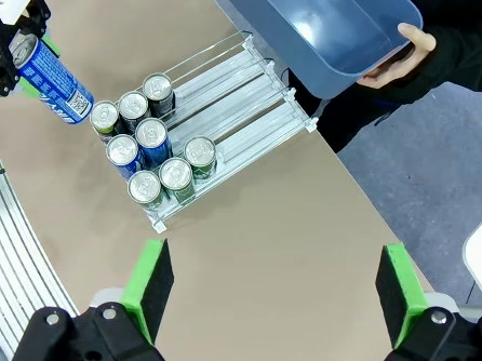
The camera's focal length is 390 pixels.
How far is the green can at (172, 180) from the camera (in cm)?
61.9
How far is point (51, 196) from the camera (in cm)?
68.3
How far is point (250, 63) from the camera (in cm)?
82.4
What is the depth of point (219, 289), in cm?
68.0
